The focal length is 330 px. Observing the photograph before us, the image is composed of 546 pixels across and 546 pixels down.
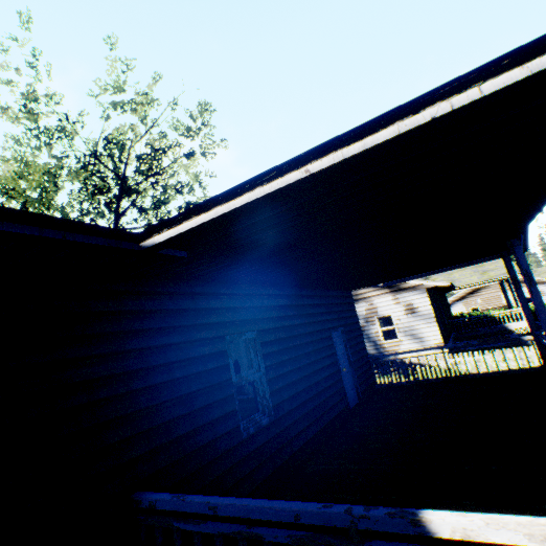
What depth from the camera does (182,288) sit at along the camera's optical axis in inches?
200

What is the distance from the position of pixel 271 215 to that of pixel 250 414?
10.3m

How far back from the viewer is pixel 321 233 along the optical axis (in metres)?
4.21

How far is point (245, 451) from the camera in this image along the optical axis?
537 centimetres

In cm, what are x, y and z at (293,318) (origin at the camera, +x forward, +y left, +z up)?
(807, -46, -107)

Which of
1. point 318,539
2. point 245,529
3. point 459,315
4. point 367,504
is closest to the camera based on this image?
point 318,539

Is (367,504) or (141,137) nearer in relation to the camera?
(367,504)

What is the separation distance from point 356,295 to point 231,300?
52.9ft

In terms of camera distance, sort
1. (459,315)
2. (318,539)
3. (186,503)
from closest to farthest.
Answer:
(318,539) < (186,503) < (459,315)

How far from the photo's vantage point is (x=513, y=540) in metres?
2.08

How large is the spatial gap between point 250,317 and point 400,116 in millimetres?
5037

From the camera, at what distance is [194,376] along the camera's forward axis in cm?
484

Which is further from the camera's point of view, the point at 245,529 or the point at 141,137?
the point at 141,137

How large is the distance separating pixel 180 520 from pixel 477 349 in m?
23.9

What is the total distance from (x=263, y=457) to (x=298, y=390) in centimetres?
186

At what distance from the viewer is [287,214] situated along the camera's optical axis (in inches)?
129

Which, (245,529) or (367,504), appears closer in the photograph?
(245,529)

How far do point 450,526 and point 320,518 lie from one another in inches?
35.0

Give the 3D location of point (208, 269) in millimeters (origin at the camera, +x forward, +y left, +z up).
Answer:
(4805, 940, 61)

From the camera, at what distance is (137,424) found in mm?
3893

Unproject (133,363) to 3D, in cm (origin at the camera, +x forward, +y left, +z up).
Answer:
(404, 169, -108)

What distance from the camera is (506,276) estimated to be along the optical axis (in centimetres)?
2539

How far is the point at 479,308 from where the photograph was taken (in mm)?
40331
